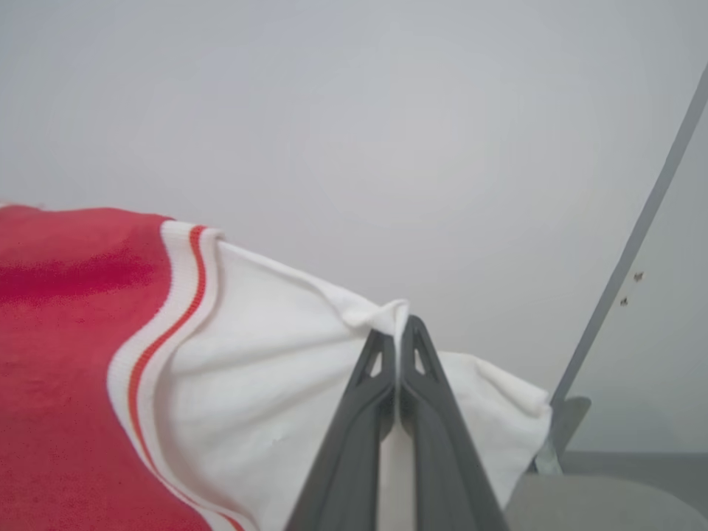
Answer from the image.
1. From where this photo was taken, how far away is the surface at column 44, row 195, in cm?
roughly 30.1 centimetres
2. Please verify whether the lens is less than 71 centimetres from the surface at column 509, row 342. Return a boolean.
true
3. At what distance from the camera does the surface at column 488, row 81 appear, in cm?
roughly 26.2 centimetres
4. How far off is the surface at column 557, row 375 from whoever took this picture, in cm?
roughly 39.7 centimetres
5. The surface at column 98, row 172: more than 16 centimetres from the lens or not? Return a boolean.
true
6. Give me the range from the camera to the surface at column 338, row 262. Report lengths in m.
roughly 0.327 metres
